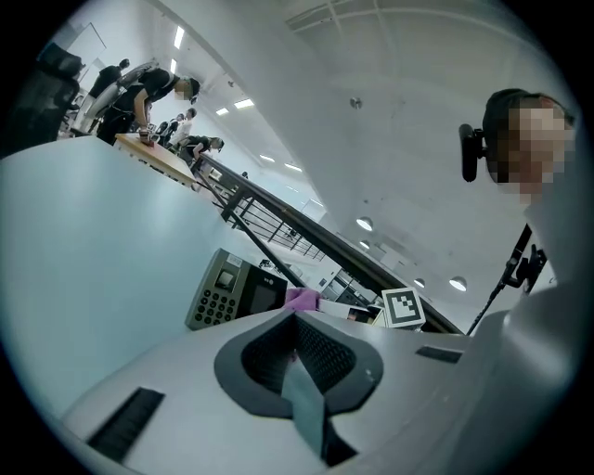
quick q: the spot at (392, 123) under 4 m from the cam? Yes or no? yes
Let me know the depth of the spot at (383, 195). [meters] 3.4 m
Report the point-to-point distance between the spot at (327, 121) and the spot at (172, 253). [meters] 3.3 m
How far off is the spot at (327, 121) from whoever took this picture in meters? 2.3 m
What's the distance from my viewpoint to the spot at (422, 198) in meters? 2.6 m
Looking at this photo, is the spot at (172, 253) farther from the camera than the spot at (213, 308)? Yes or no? yes
